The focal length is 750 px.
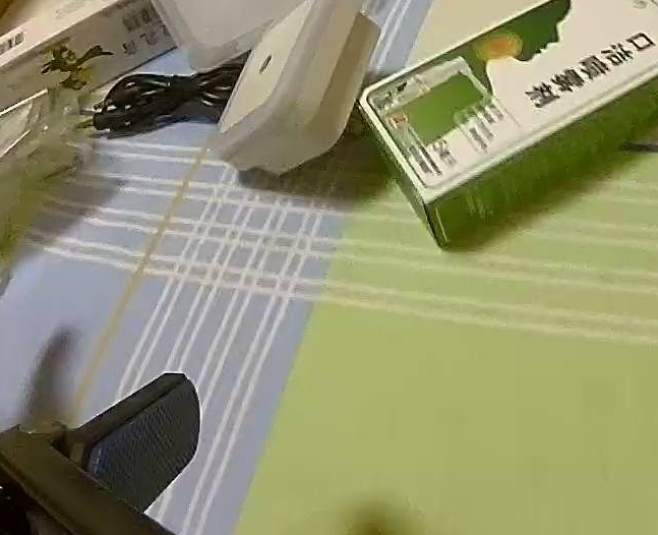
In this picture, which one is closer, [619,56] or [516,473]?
[516,473]

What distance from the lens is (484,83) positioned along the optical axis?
0.245m

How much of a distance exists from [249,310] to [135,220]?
0.237ft

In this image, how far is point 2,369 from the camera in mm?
279

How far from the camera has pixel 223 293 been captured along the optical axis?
10.62 inches

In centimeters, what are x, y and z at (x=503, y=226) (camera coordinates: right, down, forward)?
(5.9, -1.4, 25.1)

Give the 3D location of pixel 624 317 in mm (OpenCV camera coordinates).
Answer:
(90, 16, 220)

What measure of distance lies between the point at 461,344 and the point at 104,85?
0.223 metres

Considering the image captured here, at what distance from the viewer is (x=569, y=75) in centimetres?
23.7

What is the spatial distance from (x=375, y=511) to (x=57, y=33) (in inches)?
9.92

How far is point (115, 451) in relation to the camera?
106 mm

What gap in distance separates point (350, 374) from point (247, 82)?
0.118 meters

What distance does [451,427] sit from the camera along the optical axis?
0.719 ft

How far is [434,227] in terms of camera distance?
0.243 meters

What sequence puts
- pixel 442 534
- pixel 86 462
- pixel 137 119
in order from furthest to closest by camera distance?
1. pixel 137 119
2. pixel 442 534
3. pixel 86 462

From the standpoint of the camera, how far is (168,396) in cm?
12.5

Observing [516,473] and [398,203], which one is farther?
[398,203]
